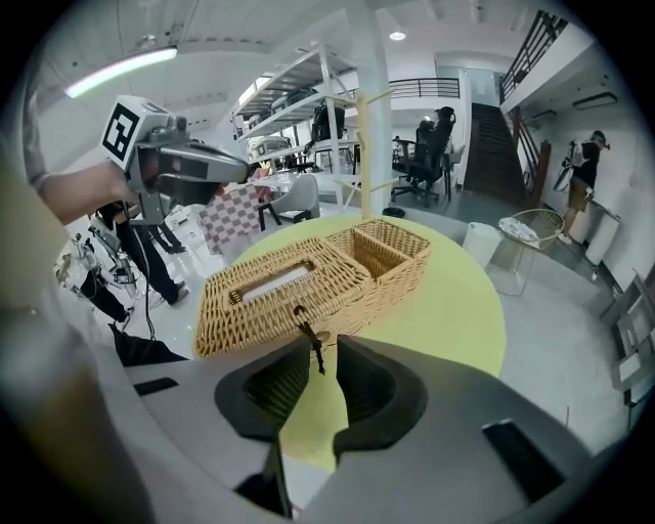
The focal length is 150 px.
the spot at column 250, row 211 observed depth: 150.8cm
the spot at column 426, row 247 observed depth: 21.1cm
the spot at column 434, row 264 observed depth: 30.0cm
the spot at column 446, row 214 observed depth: 143.1cm
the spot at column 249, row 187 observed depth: 140.2cm
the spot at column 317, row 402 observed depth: 15.7cm
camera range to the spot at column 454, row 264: 28.9cm
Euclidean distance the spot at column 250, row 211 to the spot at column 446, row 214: 214.0cm
